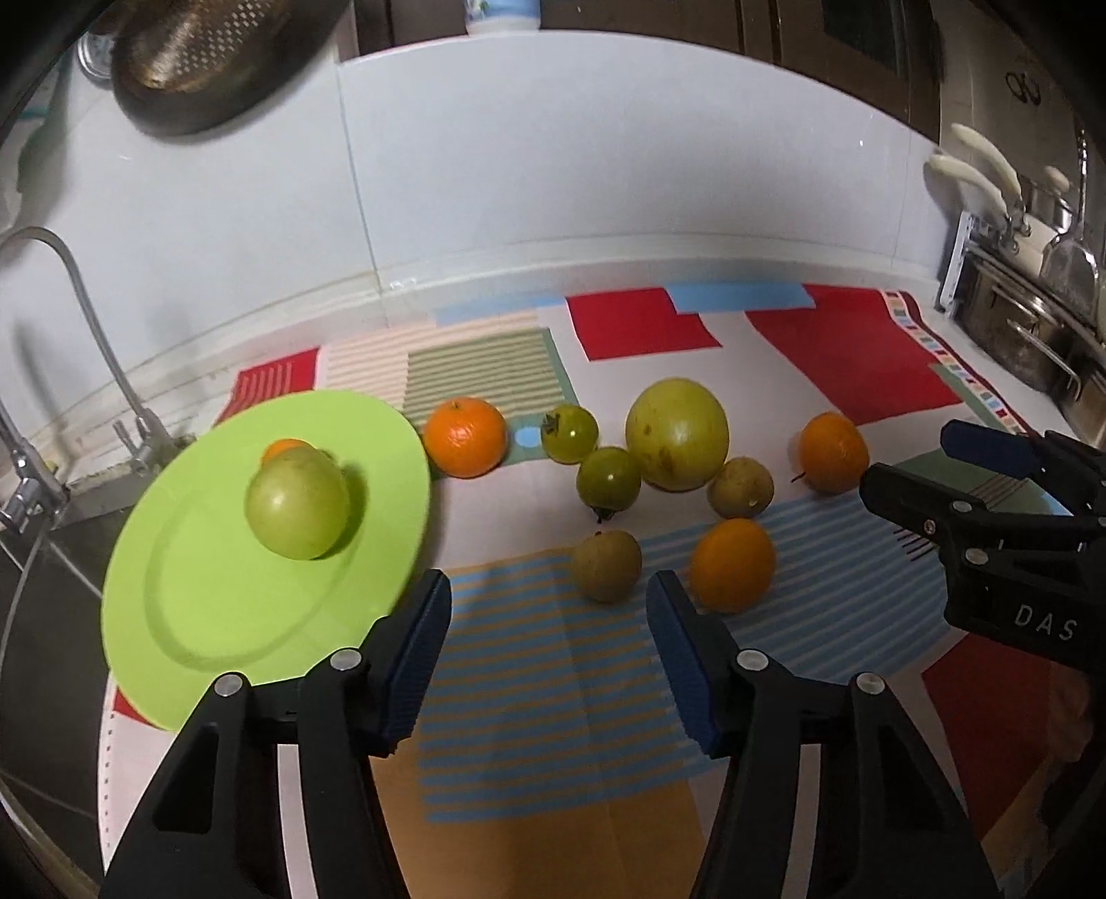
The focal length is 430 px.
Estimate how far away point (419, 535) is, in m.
0.165
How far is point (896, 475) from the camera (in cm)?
10.8
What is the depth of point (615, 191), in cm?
29.1
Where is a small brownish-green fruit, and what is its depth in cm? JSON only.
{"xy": [605, 566], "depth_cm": 14.9}
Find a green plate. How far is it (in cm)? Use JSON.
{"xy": [198, 600], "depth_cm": 15.4}
